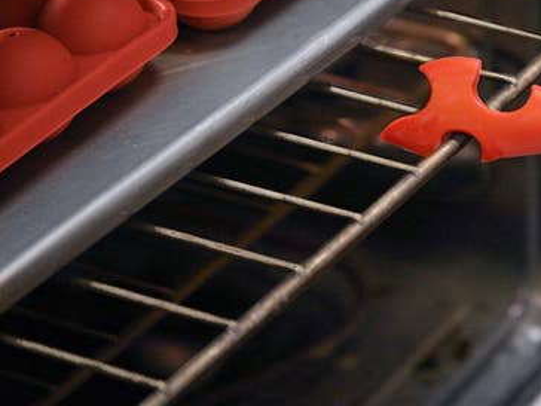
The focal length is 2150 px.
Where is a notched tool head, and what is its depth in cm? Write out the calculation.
Position in the image: (445, 109)
Edges: (409, 150), (480, 63)
Span in pixels = √((480 − 409)² + (150 − 63)²) = 112 px
Real span ≈ 3.9 cm
Depth = focal length × real span / span in pixels = 2150 × 3.9 / 112 = 74.9 cm
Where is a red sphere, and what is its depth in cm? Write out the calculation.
Position in the image: (92, 17)
Edges: (40, 14), (147, 21)
Span in pixels = √((147 − 40)² + (21 − 14)²) = 107 px
Real span ≈ 3.8 cm
Depth = focal length × real span / span in pixels = 2150 × 3.8 / 107 = 76.4 cm
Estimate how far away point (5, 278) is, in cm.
67.0
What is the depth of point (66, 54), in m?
0.74
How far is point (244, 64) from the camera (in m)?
0.77
